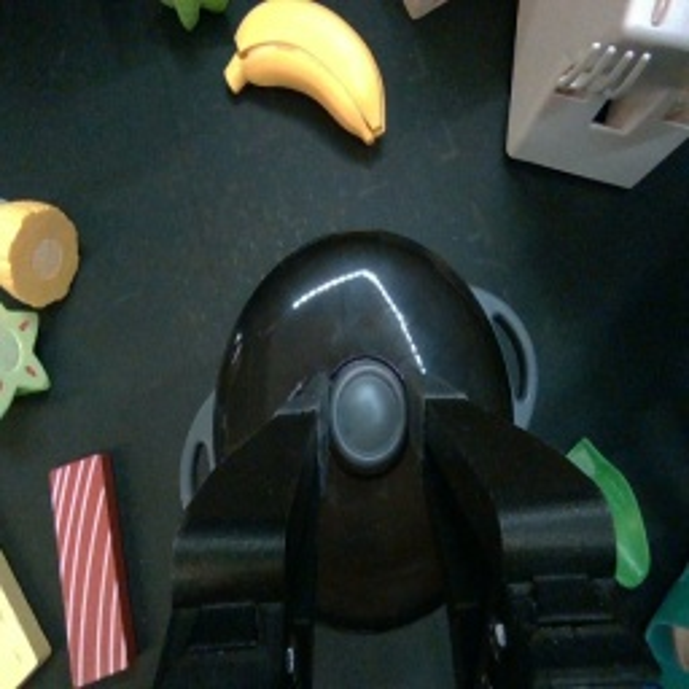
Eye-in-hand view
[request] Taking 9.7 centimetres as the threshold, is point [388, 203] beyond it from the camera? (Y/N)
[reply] Y.
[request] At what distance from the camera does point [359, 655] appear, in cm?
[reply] Around 19 centimetres.
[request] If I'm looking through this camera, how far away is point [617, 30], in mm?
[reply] It's 151 millimetres away.
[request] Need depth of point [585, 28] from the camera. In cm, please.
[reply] Approximately 17 centimetres.
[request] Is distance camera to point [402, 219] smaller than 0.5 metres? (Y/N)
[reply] Y.
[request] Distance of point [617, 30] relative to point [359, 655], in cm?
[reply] Looks like 22 centimetres.
